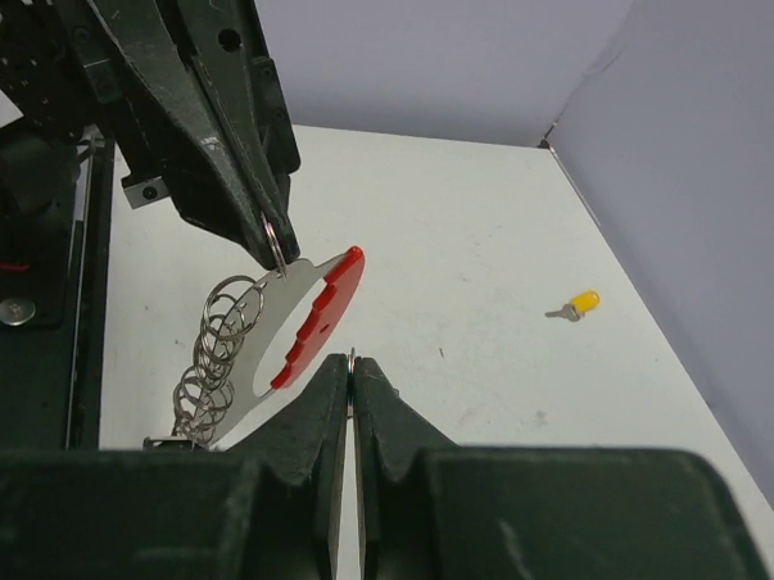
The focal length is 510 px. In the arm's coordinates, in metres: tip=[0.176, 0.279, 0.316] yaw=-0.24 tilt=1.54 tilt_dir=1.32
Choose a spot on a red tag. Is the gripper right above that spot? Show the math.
Red tag: at (333, 300)
Where the gripper would land: (244, 575)
Offset right in the image ≈ -0.001 m
Offset up in the image ≈ 0.044 m
Image right, in the arm's axes = (cos(yaw), sin(yaw)) = (cos(-0.24), sin(-0.24)) = (0.971, -0.238)
Image up, in the arm's axes = (-sin(yaw), cos(yaw)) = (0.238, 0.971)
Move = offset right × image right + offset up × image up = -0.001 × (0.971, -0.238) + 0.044 × (0.238, 0.971) = (0.010, 0.043) m
New position = tip + move = (0.176, 0.279) + (0.010, 0.043) = (0.186, 0.322) m
Distance to move = √(0.010² + 0.043²) = 0.044 m
Lined up (within 0.02 m)? 0.044 ≥ 0.02, so no
